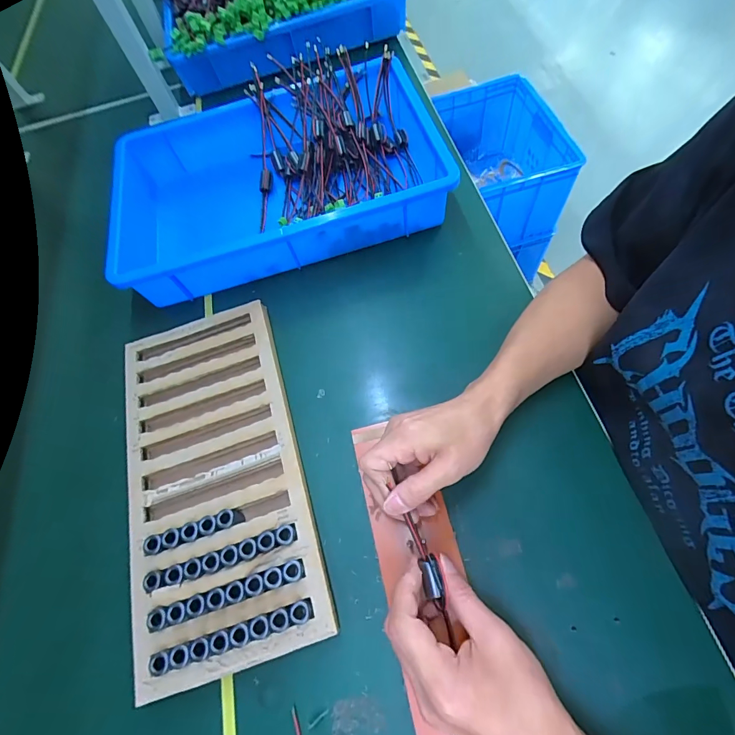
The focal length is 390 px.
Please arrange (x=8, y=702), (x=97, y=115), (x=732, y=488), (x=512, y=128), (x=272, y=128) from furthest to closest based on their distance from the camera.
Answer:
(x=512, y=128)
(x=97, y=115)
(x=272, y=128)
(x=8, y=702)
(x=732, y=488)

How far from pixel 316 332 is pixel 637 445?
1.127 feet

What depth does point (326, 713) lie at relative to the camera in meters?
0.315

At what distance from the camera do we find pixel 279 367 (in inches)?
17.25

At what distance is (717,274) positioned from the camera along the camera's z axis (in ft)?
0.777

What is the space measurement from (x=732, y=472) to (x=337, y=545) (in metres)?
0.302

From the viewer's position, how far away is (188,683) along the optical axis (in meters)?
0.317

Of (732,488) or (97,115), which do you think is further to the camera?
(97,115)

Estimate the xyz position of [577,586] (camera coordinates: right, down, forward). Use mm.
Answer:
(177, 185, 328)

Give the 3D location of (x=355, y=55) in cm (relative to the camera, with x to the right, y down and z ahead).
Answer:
(-2.1, -54.2, 67.4)

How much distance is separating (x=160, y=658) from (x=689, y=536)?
0.426 meters

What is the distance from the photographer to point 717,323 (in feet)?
0.776

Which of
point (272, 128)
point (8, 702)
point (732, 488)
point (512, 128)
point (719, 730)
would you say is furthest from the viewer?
point (512, 128)

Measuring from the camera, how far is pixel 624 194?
1.210 ft

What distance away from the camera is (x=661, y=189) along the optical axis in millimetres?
306

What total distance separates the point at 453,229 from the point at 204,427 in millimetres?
385

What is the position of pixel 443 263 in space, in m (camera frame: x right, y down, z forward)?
(0.099, -0.134, 0.500)

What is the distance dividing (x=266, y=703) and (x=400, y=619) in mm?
163

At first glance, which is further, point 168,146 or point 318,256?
point 168,146

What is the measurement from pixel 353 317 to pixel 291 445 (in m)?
0.178

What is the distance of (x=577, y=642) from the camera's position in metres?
0.314

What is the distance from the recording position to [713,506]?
25.7 cm
